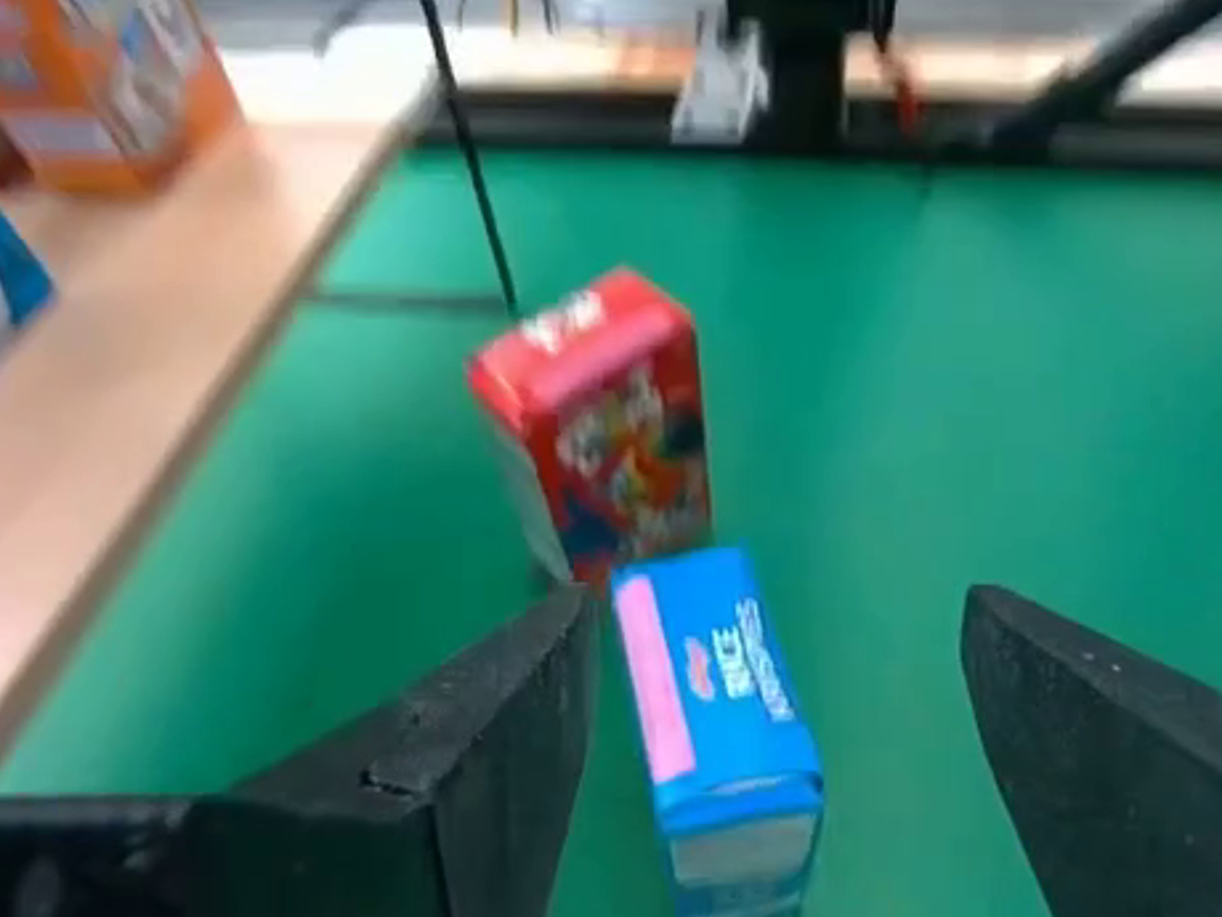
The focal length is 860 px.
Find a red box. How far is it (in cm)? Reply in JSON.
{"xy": [585, 381], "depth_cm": 28.3}
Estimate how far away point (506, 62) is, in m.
0.672
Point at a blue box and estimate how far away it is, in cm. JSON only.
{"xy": [729, 742], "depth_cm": 20.1}
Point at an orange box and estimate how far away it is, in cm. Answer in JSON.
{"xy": [86, 59], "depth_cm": 28.3}
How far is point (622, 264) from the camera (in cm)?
51.7
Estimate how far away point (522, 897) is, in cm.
7.7
